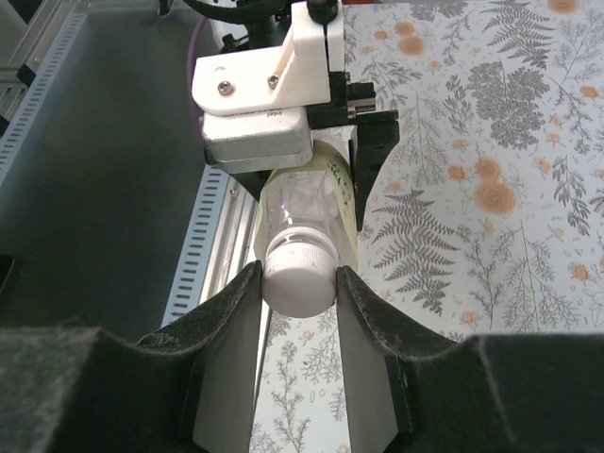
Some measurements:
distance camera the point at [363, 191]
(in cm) 25.4
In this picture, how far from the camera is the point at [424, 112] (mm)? 521
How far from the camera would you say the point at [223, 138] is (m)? 0.141
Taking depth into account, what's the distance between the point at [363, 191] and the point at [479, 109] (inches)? 14.0
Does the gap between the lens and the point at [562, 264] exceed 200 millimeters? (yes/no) yes
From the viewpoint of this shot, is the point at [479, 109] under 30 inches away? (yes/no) yes
